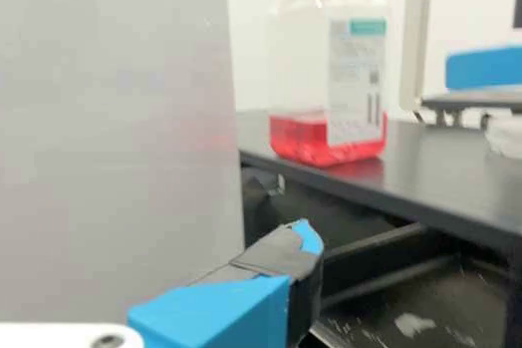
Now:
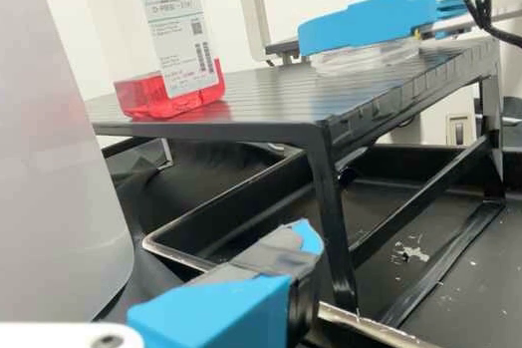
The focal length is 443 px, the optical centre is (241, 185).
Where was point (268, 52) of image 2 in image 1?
[423, 105]
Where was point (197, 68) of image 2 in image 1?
[364, 119]
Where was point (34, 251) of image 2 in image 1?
[158, 266]
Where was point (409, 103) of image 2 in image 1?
out of view
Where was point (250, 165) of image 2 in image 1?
[368, 217]
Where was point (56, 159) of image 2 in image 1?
[199, 180]
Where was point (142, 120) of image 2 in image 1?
[290, 160]
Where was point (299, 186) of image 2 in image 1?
[427, 259]
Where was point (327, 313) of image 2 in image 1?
out of view
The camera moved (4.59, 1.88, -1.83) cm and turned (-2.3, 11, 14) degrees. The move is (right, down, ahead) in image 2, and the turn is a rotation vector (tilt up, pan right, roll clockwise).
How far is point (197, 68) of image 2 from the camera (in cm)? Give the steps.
In image 1: (364, 119)
Lens distortion: small
Corrected for the turn = (364, 119) rotated by (2.3, -11, -14) degrees = (256, 86)
Parallax in x = 256 - 197 = 59 px
Pixels from centre = 256 - 241 = 15 px
Depth = (focal length · move right - pixels from centre · move ahead) / parallax = (443 · 4.59 - 15 · (-1.83)) / 59 = (2033.37 - (-27.45)) / 59 = 2060.82 / 59 = 34.9 cm
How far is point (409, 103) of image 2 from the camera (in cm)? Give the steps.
In image 1: out of view, so can't triangulate
Depth ≈ 27.3 cm
